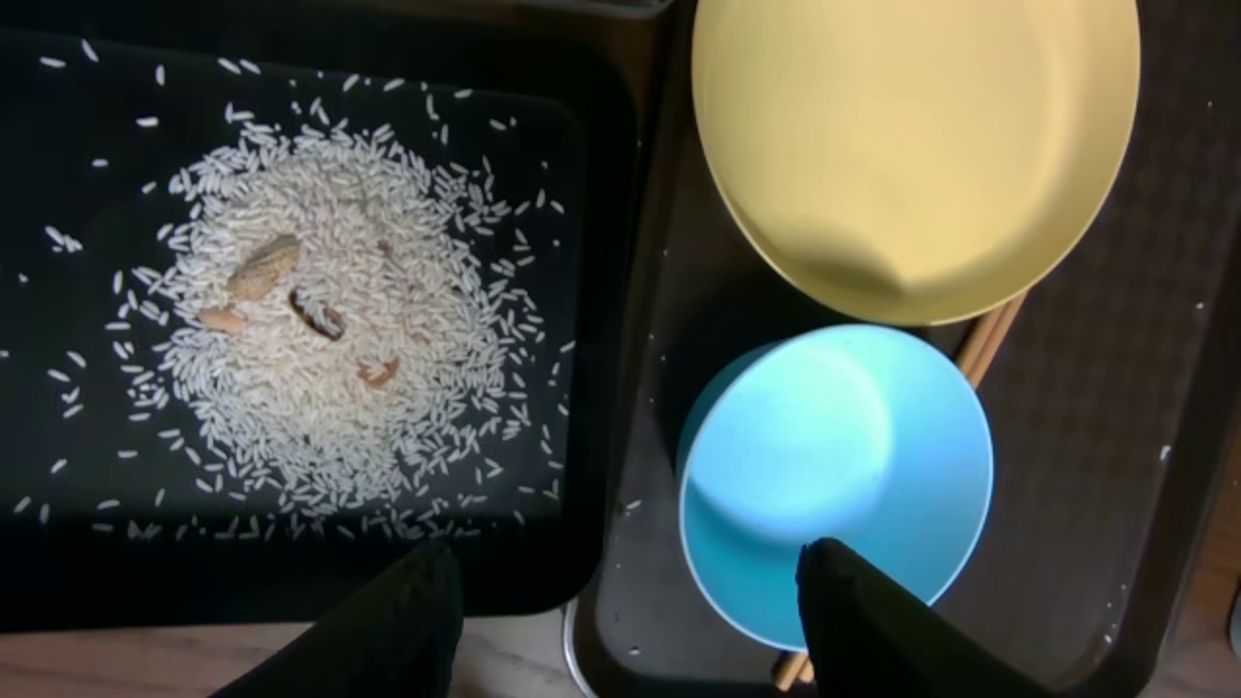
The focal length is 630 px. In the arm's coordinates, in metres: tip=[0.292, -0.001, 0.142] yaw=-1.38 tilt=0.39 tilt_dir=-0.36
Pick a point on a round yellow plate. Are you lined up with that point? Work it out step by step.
Round yellow plate: pixel (916, 123)
Spot straight below the gripper: (539, 390)
Offset right in the image ~ 0.151 m
Offset up in the image ~ 0.106 m
Image right, in the arm's axes = (cos(yaw), sin(yaw)) = (cos(-1.38), sin(-1.38)) = (0.190, -0.982)
Image up, in the arm's axes = (-sin(yaw), cos(yaw)) = (0.982, 0.190)
Move = offset right * image right + offset up * image up = 0.151 * (0.190, -0.982) + 0.106 * (0.982, 0.190) = (0.133, -0.128) m
Target = tip + move = (0.292, -0.001) + (0.133, -0.128) = (0.425, -0.129) m
Distance to move = sqrt(0.133**2 + (-0.128)**2) = 0.185 m
Lined up (within 0.02 m)? 0.185 >= 0.02, so no
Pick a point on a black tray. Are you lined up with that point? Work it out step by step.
Black tray: pixel (1113, 379)
Spot straight below the gripper: (539, 390)
Offset right in the image ~ 0.268 m
Offset up in the image ~ -0.002 m
Image right, in the arm's axes = (cos(yaw), sin(yaw)) = (cos(-1.38), sin(-1.38)) = (0.190, -0.982)
Image up, in the arm's axes = (-sin(yaw), cos(yaw)) = (0.982, 0.190)
Move = offset right * image right + offset up * image up = 0.268 * (0.190, -0.982) + (-0.002) * (0.982, 0.190) = (0.049, -0.264) m
Target = tip + move = (0.292, -0.001) + (0.049, -0.264) = (0.341, -0.265) m
Distance to move = sqrt(0.049**2 + (-0.264)**2) = 0.269 m
Lined up (within 0.02 m)? 0.269 >= 0.02, so no
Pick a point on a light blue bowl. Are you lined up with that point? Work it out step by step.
Light blue bowl: pixel (838, 435)
Spot straight below the gripper: (539, 390)
Offset right in the image ~ 0.126 m
Offset up in the image ~ -0.022 m
Image right, in the arm's axes = (cos(yaw), sin(yaw)) = (cos(-1.38), sin(-1.38)) = (0.190, -0.982)
Image up, in the arm's axes = (-sin(yaw), cos(yaw)) = (0.982, 0.190)
Move = offset right * image right + offset up * image up = 0.126 * (0.190, -0.982) + (-0.022) * (0.982, 0.190) = (0.002, -0.128) m
Target = tip + move = (0.292, -0.001) + (0.002, -0.128) = (0.294, -0.129) m
Distance to move = sqrt(0.002**2 + (-0.128)**2) = 0.128 m
Lined up (within 0.02 m)? 0.128 >= 0.02, so no
